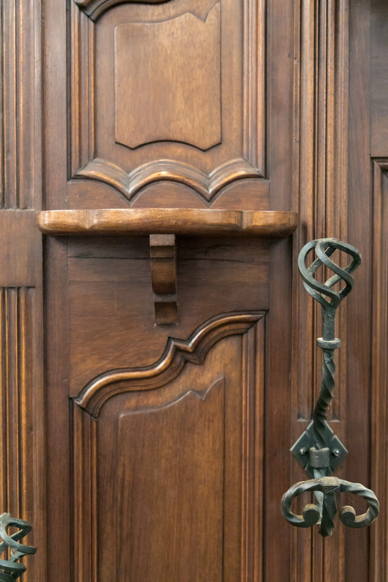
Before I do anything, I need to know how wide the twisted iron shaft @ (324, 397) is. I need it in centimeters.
1.3 cm

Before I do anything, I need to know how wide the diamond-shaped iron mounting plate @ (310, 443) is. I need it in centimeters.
6.2 cm

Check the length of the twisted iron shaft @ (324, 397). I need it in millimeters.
107 mm

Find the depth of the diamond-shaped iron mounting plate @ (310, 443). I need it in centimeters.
60.9 cm

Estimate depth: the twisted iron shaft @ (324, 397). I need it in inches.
21.6 in

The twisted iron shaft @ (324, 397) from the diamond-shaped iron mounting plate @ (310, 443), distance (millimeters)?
85 mm

